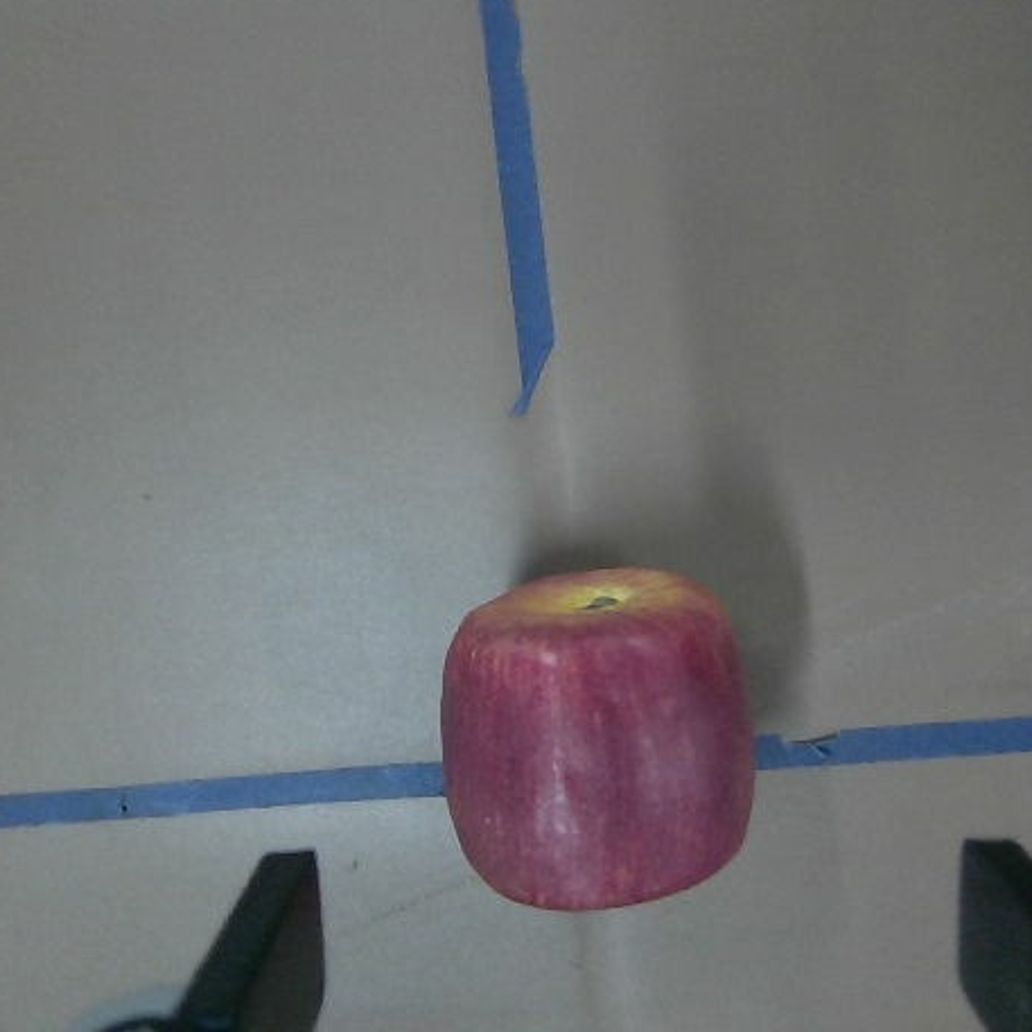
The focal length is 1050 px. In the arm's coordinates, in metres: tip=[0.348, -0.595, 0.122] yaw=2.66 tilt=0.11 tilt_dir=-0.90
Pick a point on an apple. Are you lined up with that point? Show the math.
Apple: pixel (599, 750)
Where the gripper would land: (642, 732)
Gap right in the picture ≈ -0.009 m
Gap up in the picture ≈ -0.004 m
Picture right, in the arm's axes = (cos(yaw), sin(yaw)) = (cos(2.66), sin(2.66)) = (-0.886, 0.463)
Picture up, in the arm's axes = (-sin(yaw), cos(yaw)) = (-0.463, -0.886)
Move = gap right · picture right + gap up · picture up = -0.009 · (-0.886, 0.463) + (-0.004) · (-0.463, -0.886) = (0.010, -0.001) m
Target = tip + move = (0.348, -0.595) + (0.010, -0.001) = (0.358, -0.596) m
Distance to move = √(0.010² + (-0.001)²) = 0.010 m
Lined up (within 0.02 m)? 0.010 < 0.02, so yes
